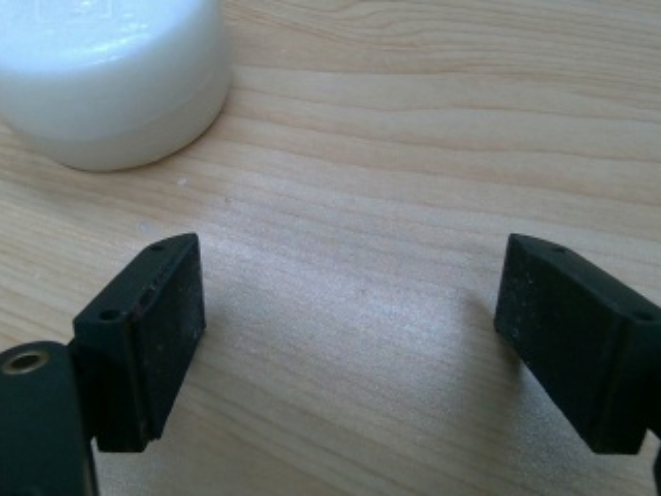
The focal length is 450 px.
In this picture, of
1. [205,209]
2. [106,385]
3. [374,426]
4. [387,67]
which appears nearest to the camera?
[106,385]

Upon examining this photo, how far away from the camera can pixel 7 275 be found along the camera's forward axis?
0.355ft

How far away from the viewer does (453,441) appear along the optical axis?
9.4cm

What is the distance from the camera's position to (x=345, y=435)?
94 mm

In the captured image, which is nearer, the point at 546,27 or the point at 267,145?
the point at 267,145

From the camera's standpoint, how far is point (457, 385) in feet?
0.328

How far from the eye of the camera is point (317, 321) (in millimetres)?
106

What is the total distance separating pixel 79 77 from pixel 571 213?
0.413 ft

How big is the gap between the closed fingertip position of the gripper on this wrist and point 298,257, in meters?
0.013

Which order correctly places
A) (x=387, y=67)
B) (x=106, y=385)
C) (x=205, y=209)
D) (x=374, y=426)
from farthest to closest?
(x=387, y=67) > (x=205, y=209) > (x=374, y=426) > (x=106, y=385)

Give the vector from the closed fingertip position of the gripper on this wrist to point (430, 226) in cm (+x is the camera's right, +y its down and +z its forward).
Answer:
(2.2, -1.2, 0.7)

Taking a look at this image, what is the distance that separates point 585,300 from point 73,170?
128mm

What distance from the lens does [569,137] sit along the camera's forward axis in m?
0.136

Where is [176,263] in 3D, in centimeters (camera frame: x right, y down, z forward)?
(-2.7, 0.3, 7.8)

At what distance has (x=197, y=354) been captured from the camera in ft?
0.331

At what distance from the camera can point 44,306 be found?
0.105 m

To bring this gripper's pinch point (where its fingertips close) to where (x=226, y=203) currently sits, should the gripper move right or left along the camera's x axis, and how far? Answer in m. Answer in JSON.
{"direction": "left", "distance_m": 0.033}

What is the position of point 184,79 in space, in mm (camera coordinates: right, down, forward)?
(-35, -41, 108)

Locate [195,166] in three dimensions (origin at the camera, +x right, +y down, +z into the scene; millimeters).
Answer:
(-39, -23, 126)

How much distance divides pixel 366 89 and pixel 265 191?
0.049 metres

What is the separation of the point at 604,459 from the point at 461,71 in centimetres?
11.6

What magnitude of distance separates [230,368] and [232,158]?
60 mm

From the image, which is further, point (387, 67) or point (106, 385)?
point (387, 67)

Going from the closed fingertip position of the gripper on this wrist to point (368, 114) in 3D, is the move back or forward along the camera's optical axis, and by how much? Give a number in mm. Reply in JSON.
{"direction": "forward", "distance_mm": 25}

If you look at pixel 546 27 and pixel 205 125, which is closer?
pixel 205 125

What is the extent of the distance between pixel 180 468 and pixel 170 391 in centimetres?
2.8

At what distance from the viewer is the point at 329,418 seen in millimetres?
96
